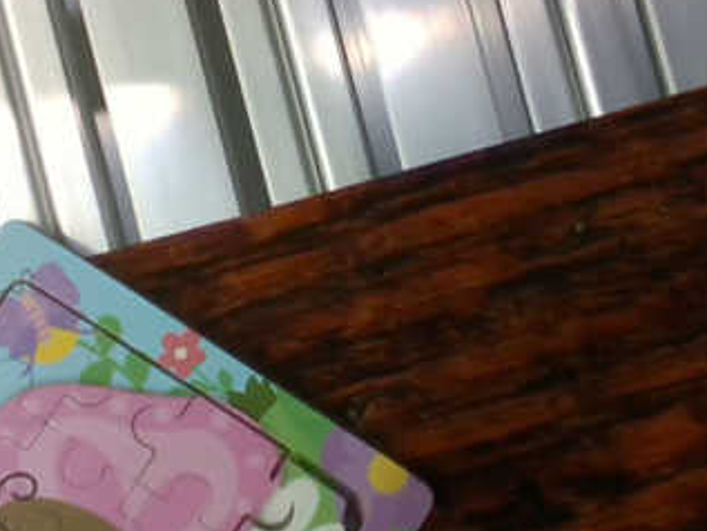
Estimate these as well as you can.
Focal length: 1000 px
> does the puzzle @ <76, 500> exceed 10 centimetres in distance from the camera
Yes.
